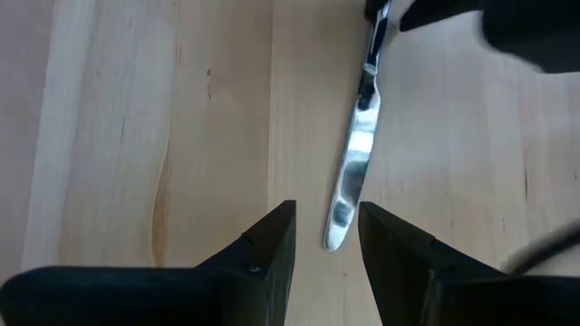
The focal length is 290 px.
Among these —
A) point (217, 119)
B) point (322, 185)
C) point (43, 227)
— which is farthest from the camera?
point (322, 185)

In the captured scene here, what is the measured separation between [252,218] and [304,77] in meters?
0.09

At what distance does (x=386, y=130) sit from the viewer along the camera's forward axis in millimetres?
198

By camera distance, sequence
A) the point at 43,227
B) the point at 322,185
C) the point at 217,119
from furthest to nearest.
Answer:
the point at 322,185 > the point at 217,119 > the point at 43,227

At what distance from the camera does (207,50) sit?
15.4 cm

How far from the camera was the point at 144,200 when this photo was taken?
0.439 feet

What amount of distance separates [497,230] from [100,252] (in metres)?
0.27

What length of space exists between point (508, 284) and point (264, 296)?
1.74 inches

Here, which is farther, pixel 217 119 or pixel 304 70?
pixel 304 70

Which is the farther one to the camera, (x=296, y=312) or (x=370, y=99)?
(x=370, y=99)

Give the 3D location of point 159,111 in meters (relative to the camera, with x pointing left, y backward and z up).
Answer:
(0.064, -0.140, 0.026)

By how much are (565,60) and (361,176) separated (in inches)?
4.24

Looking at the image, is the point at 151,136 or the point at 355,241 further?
the point at 355,241

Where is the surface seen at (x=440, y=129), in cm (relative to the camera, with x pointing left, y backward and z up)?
(-11.2, -22.1, 2.8)

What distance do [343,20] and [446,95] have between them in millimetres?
102

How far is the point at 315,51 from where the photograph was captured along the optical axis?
18.2 centimetres

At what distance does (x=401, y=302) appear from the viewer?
7.1 centimetres

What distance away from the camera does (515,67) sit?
272 millimetres

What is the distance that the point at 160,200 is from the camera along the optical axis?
0.14 metres

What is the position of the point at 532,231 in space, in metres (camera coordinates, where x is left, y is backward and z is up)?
(-0.212, -0.256, -0.058)

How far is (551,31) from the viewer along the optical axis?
97 millimetres

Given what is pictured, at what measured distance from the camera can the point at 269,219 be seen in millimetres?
89

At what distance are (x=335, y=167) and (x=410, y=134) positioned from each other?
6.8 cm
